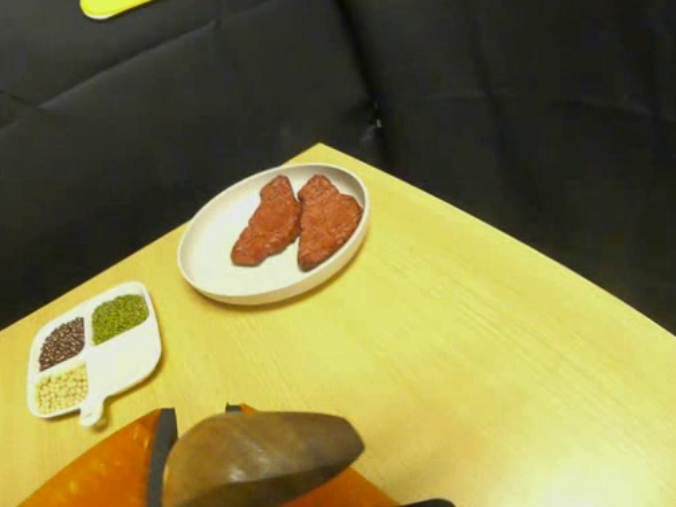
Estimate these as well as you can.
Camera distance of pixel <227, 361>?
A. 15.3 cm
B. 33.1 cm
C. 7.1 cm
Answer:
B
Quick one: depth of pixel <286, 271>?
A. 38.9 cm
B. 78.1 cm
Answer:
A
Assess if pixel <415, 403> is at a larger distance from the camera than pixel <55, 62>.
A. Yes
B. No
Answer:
B
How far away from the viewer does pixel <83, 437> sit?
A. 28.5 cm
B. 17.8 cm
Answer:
A
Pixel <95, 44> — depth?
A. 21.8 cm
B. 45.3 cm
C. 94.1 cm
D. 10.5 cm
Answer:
B
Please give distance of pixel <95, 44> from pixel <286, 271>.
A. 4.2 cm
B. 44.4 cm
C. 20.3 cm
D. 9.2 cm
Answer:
B
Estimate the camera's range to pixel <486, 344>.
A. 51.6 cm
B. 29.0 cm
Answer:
B
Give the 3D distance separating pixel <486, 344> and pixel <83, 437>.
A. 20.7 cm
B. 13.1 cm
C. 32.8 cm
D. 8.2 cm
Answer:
C
